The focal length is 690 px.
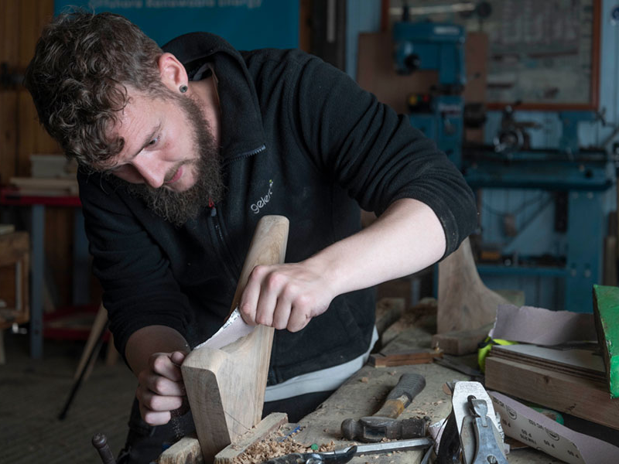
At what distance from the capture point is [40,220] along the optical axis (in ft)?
14.9

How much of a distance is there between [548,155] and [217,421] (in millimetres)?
3732

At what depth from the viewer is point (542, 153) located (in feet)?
14.3

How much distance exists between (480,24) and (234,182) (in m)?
4.18

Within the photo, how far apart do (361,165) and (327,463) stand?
612 millimetres

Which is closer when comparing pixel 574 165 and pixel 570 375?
pixel 570 375

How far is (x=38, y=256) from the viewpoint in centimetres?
445

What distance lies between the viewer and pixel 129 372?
14.6 feet

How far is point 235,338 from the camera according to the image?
1128mm

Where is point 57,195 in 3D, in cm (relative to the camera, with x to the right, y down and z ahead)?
(-162, -24, 443)

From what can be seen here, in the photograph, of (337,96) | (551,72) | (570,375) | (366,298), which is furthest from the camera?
(551,72)

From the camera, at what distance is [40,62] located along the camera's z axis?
129 cm

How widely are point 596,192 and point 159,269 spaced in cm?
354

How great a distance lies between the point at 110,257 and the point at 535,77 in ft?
14.0

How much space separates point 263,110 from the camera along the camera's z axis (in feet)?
5.00

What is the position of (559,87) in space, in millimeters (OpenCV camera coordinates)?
(1834, -1063, 5116)

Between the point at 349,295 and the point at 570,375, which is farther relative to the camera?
the point at 349,295

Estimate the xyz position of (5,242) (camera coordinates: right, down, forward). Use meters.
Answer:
(-1.84, 0.06, 4.18)

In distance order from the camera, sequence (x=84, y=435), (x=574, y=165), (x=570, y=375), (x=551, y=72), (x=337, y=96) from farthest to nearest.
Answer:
(x=551, y=72) → (x=574, y=165) → (x=84, y=435) → (x=337, y=96) → (x=570, y=375)

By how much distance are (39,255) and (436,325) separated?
3351mm

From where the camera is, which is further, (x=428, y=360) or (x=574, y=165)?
(x=574, y=165)

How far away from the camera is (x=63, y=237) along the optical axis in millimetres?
5411

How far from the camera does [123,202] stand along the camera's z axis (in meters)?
1.63
